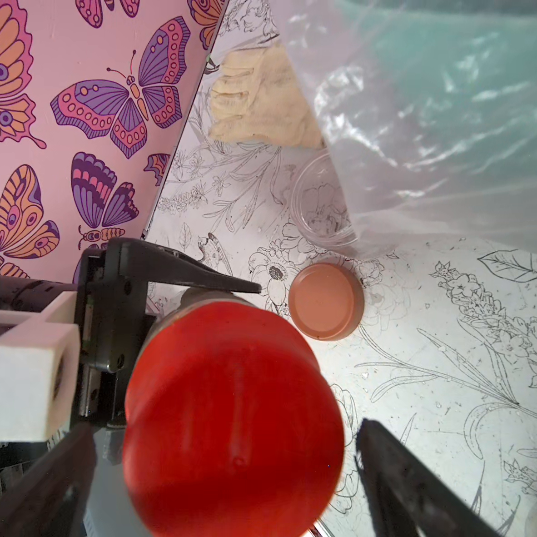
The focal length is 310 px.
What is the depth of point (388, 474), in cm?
7.9
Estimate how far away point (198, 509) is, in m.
0.080
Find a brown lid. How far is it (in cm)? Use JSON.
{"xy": [325, 301], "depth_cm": 34.1}
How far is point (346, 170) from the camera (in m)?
0.087
